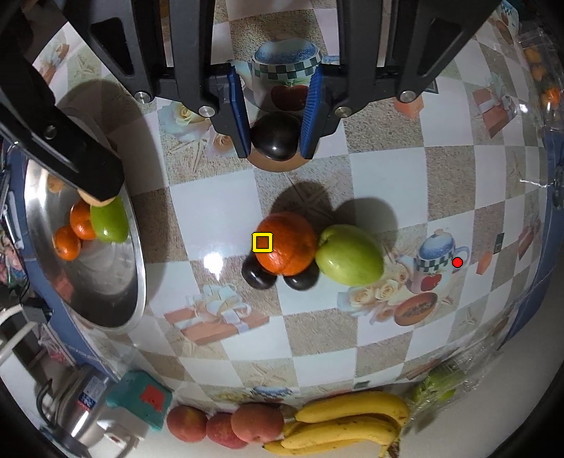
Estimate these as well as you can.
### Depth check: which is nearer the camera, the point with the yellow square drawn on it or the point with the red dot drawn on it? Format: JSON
{"result": "point with the yellow square drawn on it"}

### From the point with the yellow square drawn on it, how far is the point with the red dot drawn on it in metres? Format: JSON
{"result_m": 0.191}

